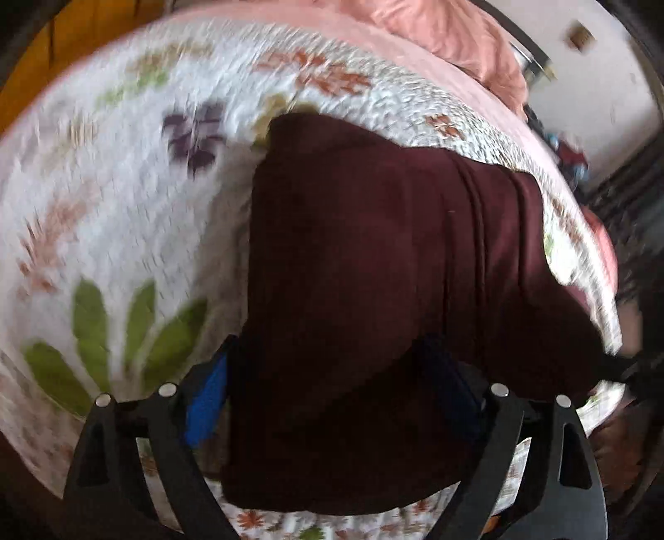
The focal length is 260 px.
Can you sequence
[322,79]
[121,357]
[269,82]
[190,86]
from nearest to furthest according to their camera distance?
[121,357] → [190,86] → [269,82] → [322,79]

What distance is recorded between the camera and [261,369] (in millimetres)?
99

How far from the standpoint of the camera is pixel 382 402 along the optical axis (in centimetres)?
10.4

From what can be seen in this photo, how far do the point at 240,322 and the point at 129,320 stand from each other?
0.060 m

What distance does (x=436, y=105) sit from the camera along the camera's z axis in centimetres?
32.8

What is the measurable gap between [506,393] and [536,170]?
68.4 centimetres

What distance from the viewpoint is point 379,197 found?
0.121 metres

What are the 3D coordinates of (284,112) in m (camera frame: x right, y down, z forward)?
(-0.043, -0.140, 0.187)

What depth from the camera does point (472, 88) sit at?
0.638 m

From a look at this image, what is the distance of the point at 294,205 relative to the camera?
113mm

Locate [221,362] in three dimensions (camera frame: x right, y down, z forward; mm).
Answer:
(-44, 34, 90)

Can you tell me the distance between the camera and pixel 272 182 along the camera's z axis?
12.1 cm

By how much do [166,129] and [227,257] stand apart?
12.7cm

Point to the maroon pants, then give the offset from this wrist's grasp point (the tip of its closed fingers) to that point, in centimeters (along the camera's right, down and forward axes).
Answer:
(373, 290), offset (1.7, -2.8, -2.4)

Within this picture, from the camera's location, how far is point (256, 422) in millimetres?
94

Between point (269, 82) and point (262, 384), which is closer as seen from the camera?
point (262, 384)

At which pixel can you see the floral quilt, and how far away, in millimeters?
[124,207], 113 millimeters

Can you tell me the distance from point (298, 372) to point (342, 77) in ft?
1.100

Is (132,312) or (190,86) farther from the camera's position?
(190,86)
